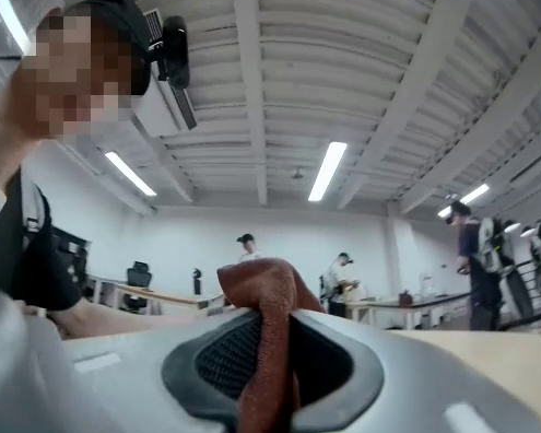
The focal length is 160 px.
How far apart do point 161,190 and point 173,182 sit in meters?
1.228

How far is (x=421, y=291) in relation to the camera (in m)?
2.603

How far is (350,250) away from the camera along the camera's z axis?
3.270 meters

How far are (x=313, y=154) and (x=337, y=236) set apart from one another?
1816 millimetres

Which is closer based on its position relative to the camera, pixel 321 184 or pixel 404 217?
pixel 321 184

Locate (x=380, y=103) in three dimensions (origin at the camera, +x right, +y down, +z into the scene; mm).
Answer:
(1391, -1484, 1658)

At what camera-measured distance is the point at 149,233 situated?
3581 millimetres

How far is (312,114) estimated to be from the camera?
2005 mm

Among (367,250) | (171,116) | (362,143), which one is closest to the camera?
(171,116)

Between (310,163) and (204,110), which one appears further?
(310,163)

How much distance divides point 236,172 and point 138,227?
3003mm

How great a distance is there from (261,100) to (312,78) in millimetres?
634

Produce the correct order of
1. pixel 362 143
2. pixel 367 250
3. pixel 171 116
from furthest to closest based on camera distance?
pixel 367 250, pixel 362 143, pixel 171 116

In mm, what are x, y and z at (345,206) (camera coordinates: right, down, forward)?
(1776, -262, 3683)

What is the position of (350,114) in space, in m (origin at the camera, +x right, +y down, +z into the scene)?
(1.049, -1.388, 1.902)

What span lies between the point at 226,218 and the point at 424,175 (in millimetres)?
4331

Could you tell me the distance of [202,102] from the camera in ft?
6.291

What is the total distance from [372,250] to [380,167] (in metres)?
1.791

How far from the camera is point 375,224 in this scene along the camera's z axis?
3504 millimetres

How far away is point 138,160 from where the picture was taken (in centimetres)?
281.8

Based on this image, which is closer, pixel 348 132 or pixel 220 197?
pixel 348 132

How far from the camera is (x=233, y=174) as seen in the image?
332.7 centimetres

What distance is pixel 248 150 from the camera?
2.721 meters
